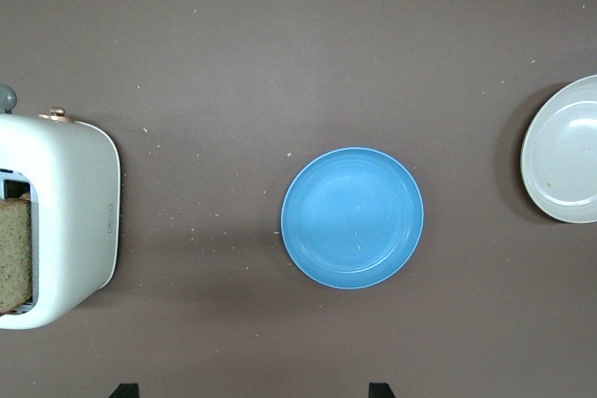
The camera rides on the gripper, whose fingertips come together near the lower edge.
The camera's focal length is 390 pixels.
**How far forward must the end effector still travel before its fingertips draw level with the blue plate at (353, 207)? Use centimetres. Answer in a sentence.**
The forward offset of the blue plate at (353, 207) from the gripper's fingertips along the tool axis is 39.3 cm.

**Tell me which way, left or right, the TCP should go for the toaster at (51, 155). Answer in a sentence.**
The side of the gripper that the toaster at (51, 155) is on is the left.

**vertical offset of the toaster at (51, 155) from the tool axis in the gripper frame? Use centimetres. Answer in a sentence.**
The up/down move of the end effector in its own frame that lines it up with the toaster at (51, 155) is 13.0 cm up.

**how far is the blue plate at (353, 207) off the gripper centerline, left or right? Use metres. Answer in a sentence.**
Lining my fingers up with the blue plate at (353, 207) takes a sideways move of 0.113 m to the right.

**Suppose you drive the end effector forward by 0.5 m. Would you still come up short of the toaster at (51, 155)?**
Nope.

